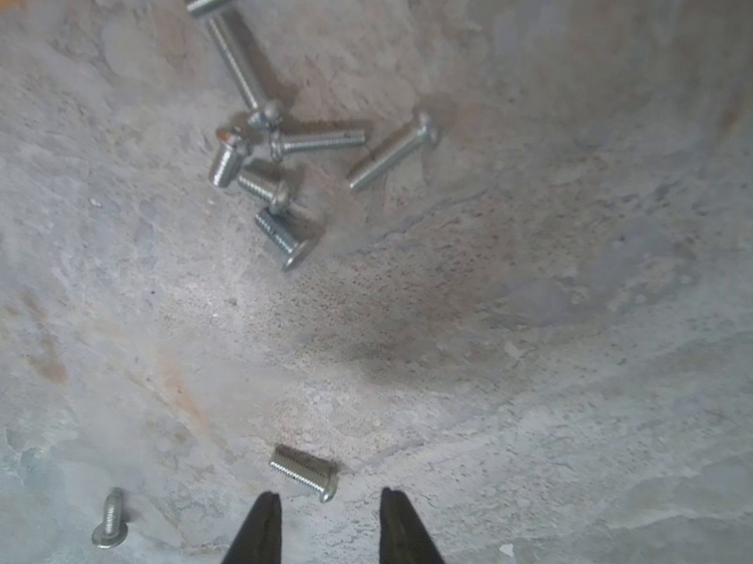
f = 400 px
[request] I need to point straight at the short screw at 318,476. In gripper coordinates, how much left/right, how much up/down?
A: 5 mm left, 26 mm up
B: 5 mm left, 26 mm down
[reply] B
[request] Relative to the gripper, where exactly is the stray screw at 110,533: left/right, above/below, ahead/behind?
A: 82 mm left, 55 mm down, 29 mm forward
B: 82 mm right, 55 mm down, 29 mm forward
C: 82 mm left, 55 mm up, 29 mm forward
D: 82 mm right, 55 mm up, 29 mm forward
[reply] A
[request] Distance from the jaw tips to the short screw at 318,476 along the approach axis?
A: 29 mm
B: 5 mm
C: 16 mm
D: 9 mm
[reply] A
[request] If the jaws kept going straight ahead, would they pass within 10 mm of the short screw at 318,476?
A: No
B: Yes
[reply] A
